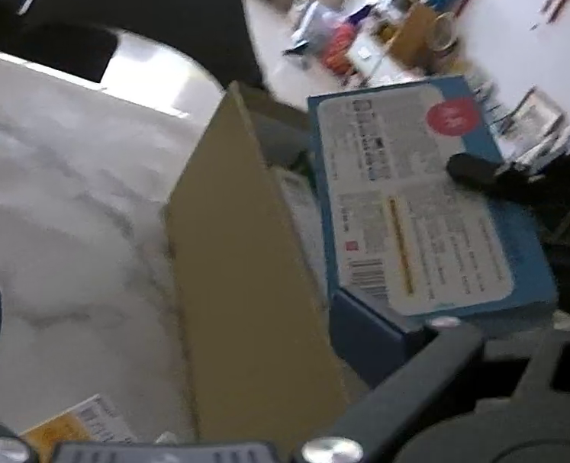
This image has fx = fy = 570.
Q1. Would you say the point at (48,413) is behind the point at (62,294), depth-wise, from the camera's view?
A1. No.

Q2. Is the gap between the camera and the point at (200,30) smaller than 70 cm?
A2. No.

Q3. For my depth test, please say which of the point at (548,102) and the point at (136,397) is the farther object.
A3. the point at (548,102)

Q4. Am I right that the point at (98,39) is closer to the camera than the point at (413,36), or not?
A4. Yes.

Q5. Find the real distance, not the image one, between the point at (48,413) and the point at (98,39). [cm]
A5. approx 102 cm

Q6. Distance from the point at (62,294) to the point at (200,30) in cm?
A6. They're about 88 cm apart.

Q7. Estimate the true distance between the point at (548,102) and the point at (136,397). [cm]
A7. I'd say 272 cm.

